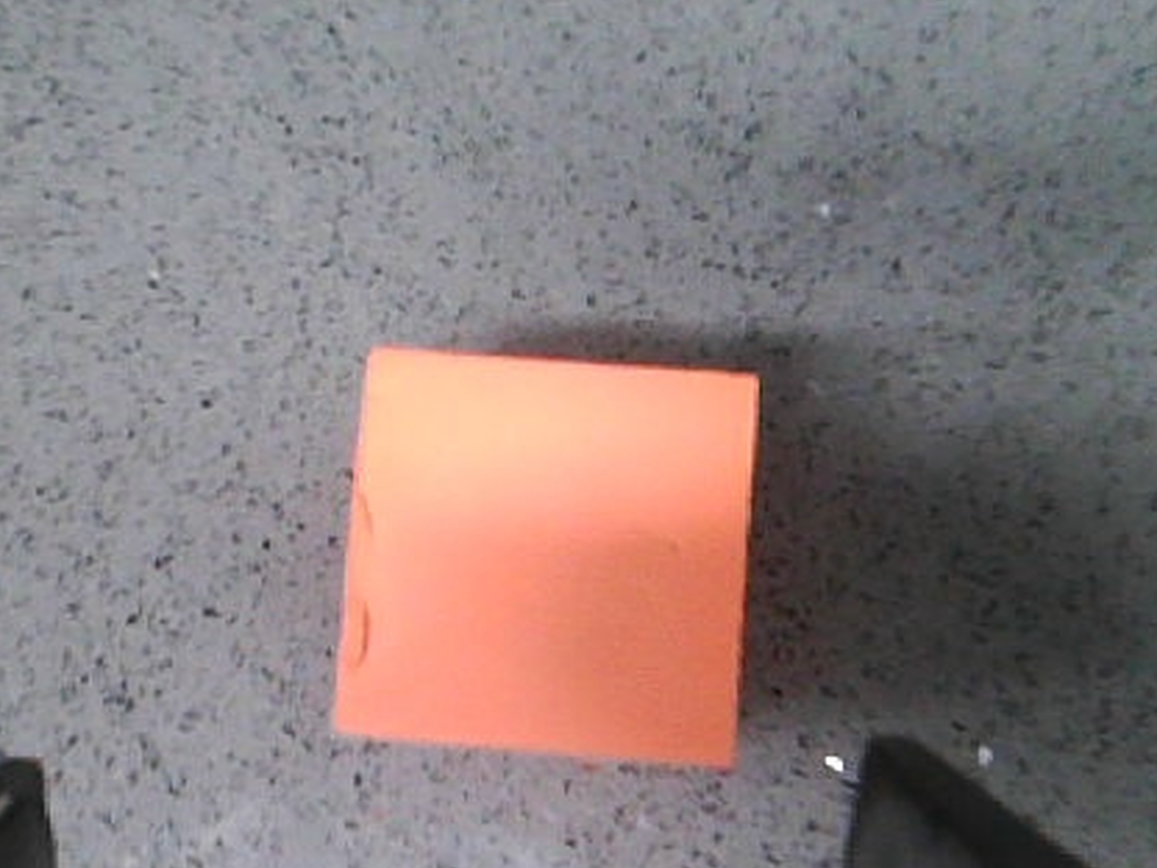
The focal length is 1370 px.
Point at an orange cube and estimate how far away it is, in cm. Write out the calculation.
Location: (549, 532)
Edge pixels: (350, 542), (746, 571)
Apparent span = sqrt((746 - 350)**2 + (571 - 542)**2) = 397 px
True span ~ 6.1 cm
Depth = focal length * true span / apparent span = 1370 * 6.1 / 397 = 21.1 cm
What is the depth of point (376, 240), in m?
0.282
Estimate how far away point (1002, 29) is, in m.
0.277
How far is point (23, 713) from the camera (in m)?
0.274
